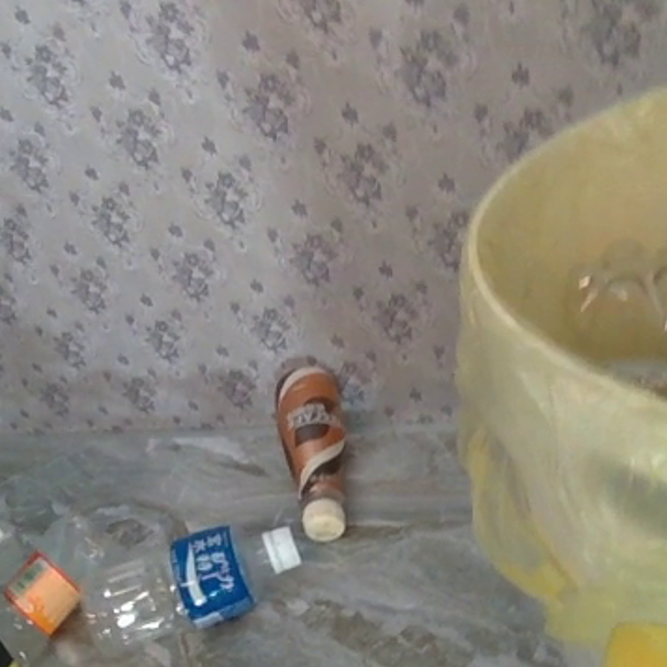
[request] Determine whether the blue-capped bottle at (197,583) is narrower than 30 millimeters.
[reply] No.
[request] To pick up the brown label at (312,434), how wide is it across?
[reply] 55 millimeters.
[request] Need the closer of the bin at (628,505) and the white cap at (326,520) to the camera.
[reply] The bin.
